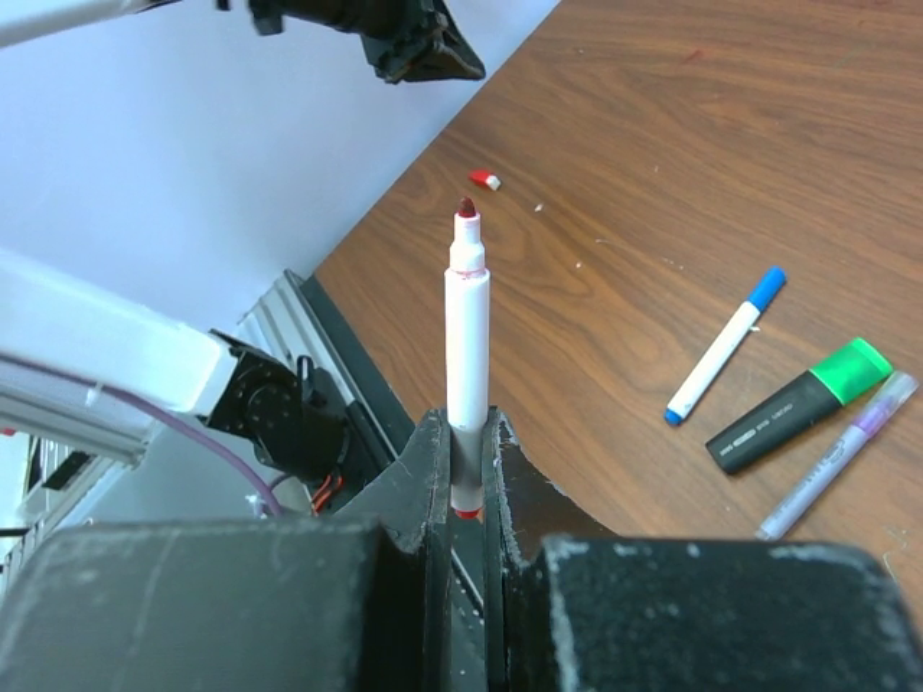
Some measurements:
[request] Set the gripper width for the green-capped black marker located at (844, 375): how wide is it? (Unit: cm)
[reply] 2.5 cm
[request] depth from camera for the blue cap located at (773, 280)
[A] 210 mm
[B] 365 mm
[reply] [B]
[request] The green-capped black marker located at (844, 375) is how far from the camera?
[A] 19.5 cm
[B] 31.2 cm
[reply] [B]
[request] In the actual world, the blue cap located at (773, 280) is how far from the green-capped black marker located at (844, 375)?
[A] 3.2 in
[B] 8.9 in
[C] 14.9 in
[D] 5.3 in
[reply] [A]
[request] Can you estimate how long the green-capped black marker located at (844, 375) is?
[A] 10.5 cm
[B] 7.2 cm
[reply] [A]
